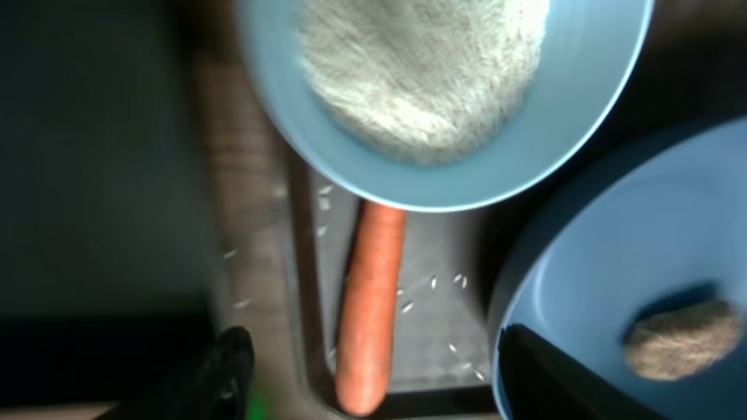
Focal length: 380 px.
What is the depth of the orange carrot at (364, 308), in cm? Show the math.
Real size ≈ 2.7 cm
Endpoints: (342, 306), (393, 311)
Size in the image = √((393 - 342)² + (311 - 306)²) = 51 px
Distance from the camera = focal length · real size / size in the image = 380 · 2.7 / 51 = 20.1 cm
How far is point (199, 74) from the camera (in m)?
0.152
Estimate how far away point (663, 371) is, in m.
0.226
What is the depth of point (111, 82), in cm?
14.9
